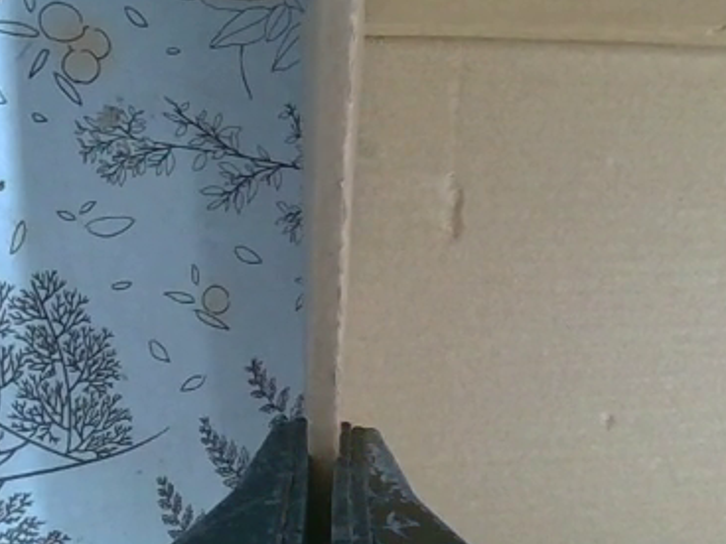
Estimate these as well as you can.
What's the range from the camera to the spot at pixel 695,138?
19.2 cm from the camera.

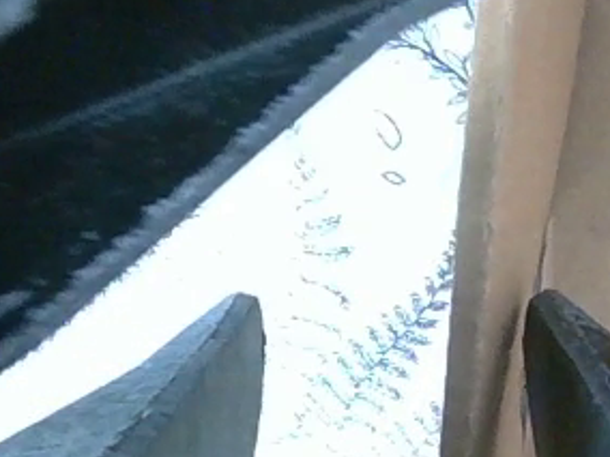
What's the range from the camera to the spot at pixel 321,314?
18.1 cm from the camera.

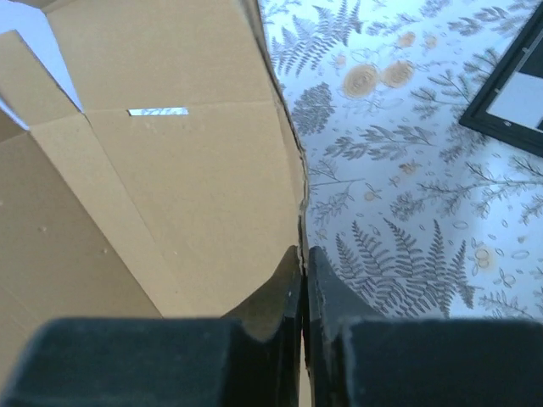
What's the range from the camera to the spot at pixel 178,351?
3.2 cm from the camera.

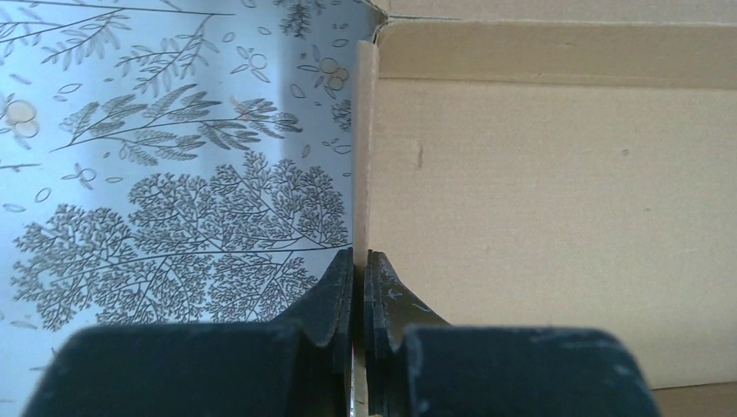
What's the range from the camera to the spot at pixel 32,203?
16.7 cm from the camera.

